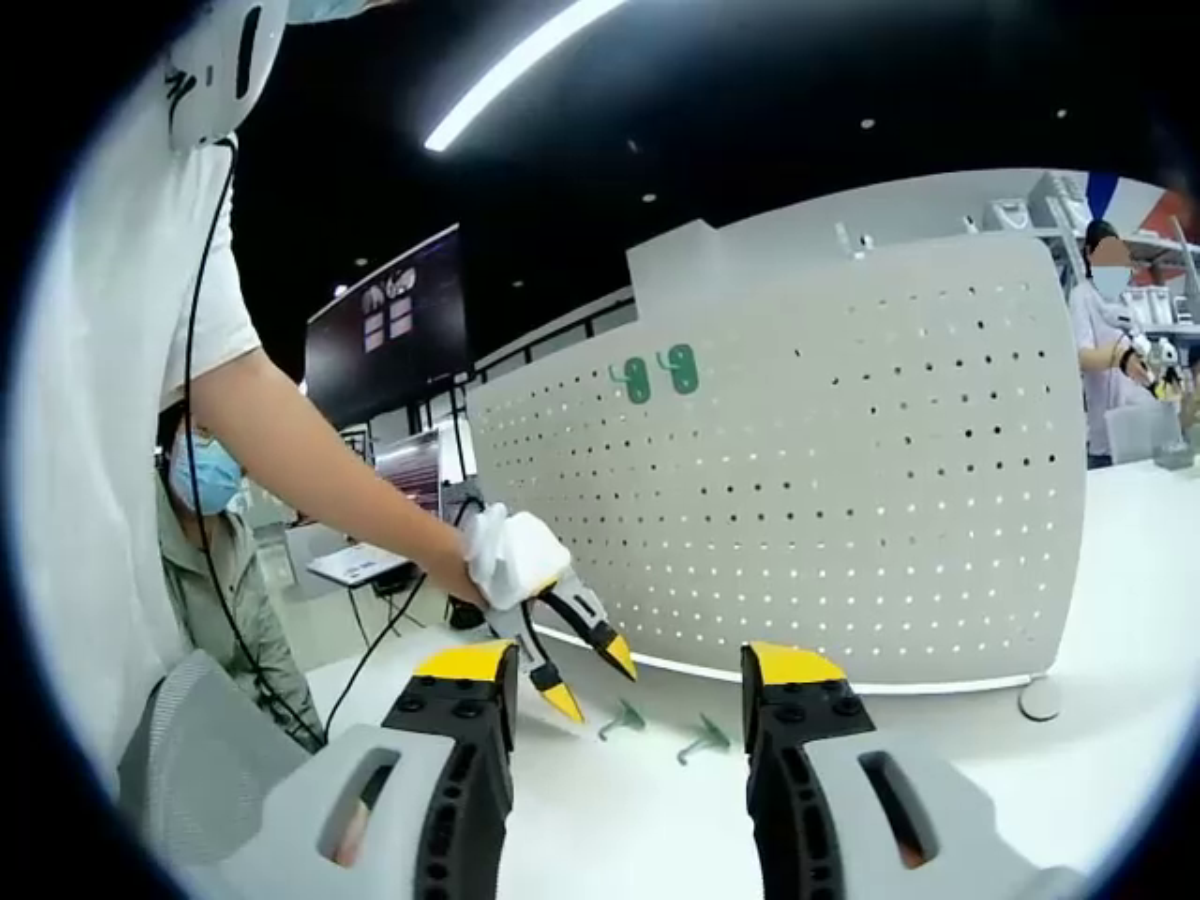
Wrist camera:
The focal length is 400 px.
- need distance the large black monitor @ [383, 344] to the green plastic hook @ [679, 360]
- 28.2 in
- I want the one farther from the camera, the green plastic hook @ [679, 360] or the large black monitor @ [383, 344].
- the large black monitor
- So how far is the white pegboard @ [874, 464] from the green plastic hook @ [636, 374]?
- 9.0 in
